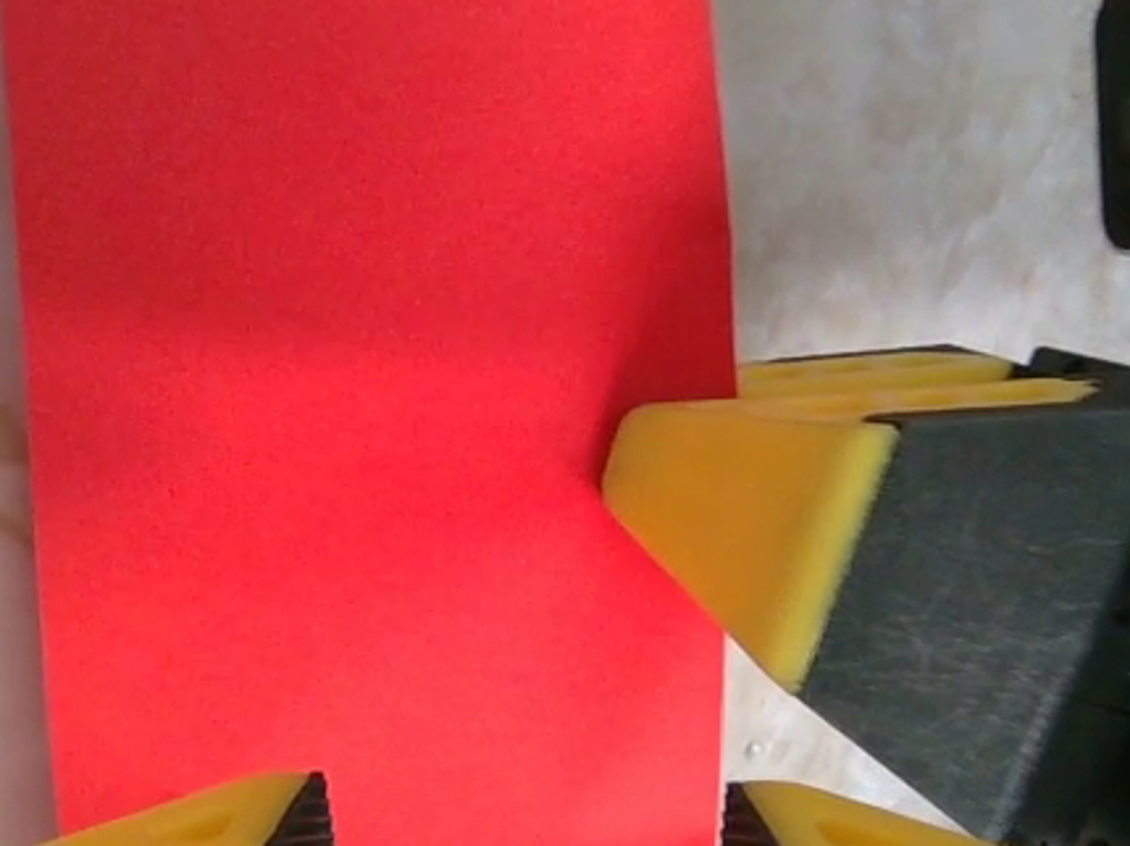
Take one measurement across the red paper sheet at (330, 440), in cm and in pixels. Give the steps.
True size ~ 7.8 cm
Opposite edges: (35, 461), (617, 420)
Apparent size = sqrt((617 - 35)**2 + (461 - 420)**2) = 583 px
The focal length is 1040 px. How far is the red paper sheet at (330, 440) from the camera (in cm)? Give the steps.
Depth = focal length * true size / apparent size = 1040 * 7.8 / 583 = 13.9 cm
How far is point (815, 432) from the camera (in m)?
0.125
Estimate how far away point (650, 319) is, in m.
0.151
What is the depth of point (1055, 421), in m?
0.120
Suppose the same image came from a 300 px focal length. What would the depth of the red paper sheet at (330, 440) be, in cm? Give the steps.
Depth = focal length * true size / apparent size = 300 * 7.8 / 583 = 4.0 cm
